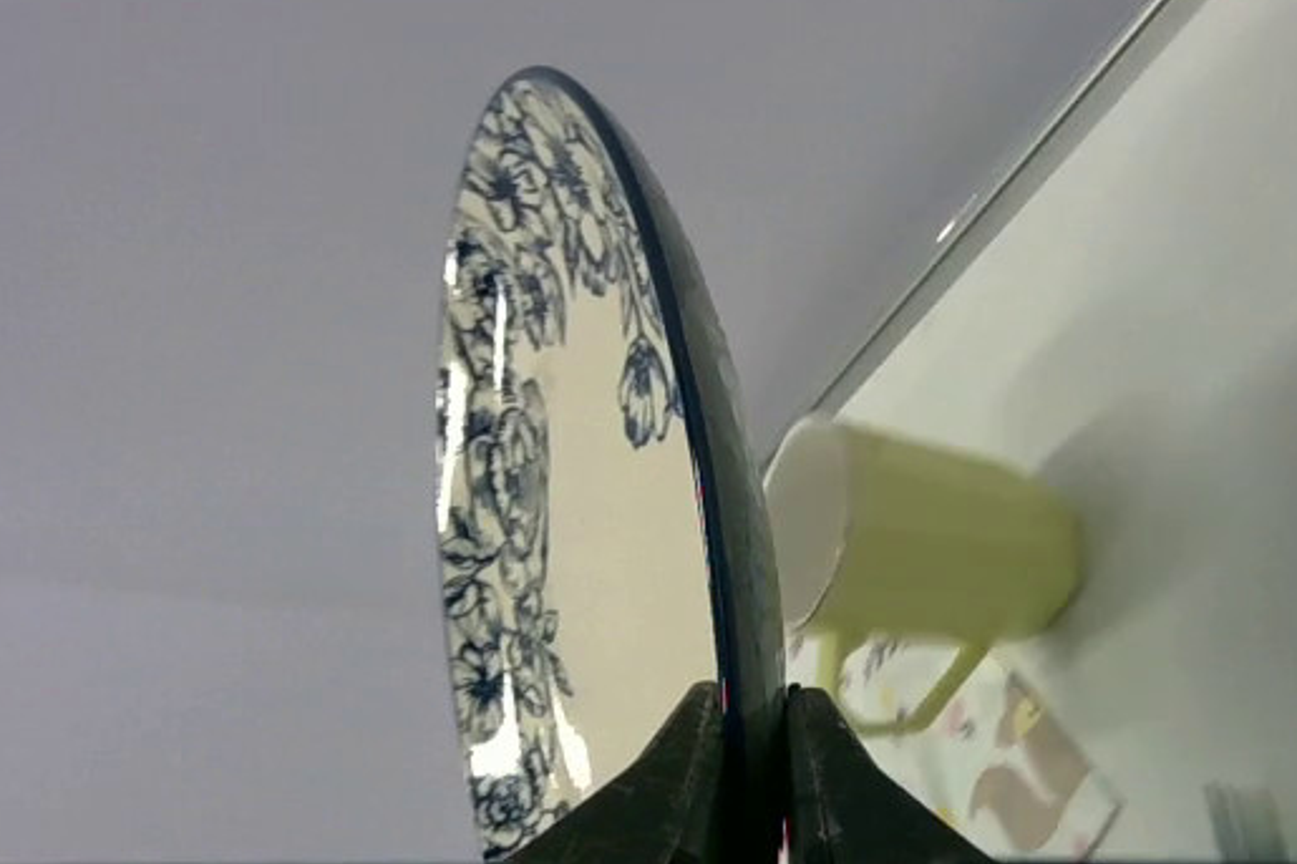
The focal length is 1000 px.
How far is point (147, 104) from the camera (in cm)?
44.5
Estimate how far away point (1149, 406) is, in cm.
36.4
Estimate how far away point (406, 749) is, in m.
0.960
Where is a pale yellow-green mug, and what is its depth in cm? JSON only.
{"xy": [907, 540], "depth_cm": 34.4}
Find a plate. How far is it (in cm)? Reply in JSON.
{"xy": [600, 515], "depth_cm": 21.4}
